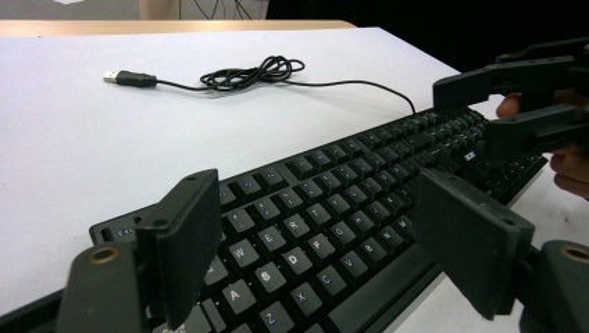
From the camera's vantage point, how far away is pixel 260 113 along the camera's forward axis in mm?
304

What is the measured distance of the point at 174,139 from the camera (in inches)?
9.71

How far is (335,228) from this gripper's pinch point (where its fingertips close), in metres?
0.085

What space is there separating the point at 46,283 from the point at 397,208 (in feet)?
0.692

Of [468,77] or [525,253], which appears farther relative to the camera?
[468,77]

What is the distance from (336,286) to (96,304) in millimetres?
133

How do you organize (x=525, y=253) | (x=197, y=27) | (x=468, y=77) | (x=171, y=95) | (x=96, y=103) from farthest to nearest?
(x=197, y=27)
(x=171, y=95)
(x=96, y=103)
(x=468, y=77)
(x=525, y=253)

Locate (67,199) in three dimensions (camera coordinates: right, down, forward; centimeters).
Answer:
(-14.0, 2.0, 18.4)

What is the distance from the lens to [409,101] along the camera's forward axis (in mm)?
368

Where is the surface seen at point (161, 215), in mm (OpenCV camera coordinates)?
(-32, 12, 72)

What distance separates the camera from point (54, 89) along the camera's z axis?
0.257 m

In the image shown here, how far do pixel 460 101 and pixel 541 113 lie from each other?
76 mm

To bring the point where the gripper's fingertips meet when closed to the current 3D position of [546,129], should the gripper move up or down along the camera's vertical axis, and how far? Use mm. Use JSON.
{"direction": "up", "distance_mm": 26}

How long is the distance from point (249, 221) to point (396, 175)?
131 mm

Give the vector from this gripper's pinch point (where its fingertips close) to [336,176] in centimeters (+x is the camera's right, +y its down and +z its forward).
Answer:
(2.3, 0.0, 11.7)

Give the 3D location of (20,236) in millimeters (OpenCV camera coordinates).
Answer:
(-148, 38, 162)

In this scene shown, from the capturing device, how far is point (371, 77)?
44.2 cm

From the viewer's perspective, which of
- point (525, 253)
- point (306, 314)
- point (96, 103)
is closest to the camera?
point (525, 253)

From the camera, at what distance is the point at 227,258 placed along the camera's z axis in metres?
0.161

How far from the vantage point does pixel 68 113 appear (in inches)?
9.47

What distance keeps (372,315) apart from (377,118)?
242mm

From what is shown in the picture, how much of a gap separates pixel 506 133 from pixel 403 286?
0.100m

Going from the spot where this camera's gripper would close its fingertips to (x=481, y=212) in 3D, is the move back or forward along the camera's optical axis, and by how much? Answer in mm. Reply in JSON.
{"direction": "back", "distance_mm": 40}

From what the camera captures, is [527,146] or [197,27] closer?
[527,146]

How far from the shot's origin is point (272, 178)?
208 mm

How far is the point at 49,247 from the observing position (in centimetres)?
16.1

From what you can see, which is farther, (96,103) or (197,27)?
(197,27)
